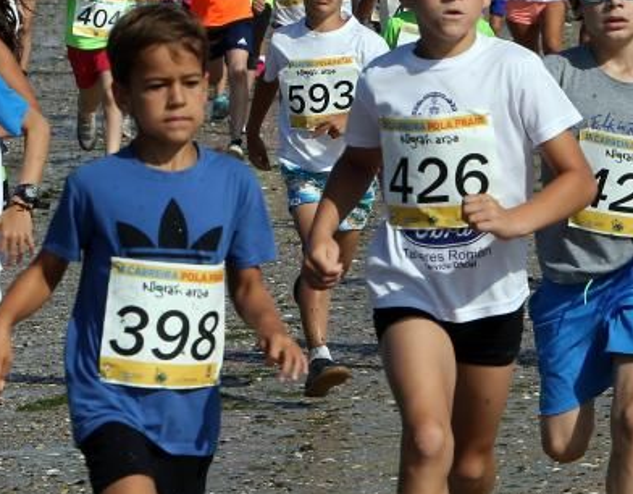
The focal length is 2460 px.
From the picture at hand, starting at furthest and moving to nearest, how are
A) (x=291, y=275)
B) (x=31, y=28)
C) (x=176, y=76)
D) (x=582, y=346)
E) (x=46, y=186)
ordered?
1. (x=31, y=28)
2. (x=46, y=186)
3. (x=291, y=275)
4. (x=582, y=346)
5. (x=176, y=76)

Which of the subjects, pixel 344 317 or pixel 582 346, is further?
pixel 344 317

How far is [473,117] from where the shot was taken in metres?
5.95

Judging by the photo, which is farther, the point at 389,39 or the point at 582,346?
the point at 389,39

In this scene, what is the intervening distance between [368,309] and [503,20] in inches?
212

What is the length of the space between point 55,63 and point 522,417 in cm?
1161

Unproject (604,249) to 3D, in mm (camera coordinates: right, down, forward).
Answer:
(762, 6, 6542)

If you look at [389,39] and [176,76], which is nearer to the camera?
[176,76]

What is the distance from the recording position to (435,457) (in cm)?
578

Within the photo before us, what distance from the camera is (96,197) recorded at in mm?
5402

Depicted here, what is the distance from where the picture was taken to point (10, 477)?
26.4 feet

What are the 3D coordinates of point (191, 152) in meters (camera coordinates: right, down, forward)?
(-0.28, -0.21, 5.54)

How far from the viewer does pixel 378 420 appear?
8762 millimetres

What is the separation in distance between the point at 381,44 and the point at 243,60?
5135 millimetres

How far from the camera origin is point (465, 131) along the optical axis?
595cm

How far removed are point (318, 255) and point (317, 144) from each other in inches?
137

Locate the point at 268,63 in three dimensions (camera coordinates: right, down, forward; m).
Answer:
(-0.19, -0.73, 9.77)

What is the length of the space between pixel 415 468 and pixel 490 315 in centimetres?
45

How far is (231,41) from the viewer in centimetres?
1495

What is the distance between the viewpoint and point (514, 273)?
6.02 m

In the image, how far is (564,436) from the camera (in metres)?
6.44

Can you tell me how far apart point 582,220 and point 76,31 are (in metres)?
8.37

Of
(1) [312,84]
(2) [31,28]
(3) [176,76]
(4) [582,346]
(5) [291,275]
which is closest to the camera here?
(3) [176,76]
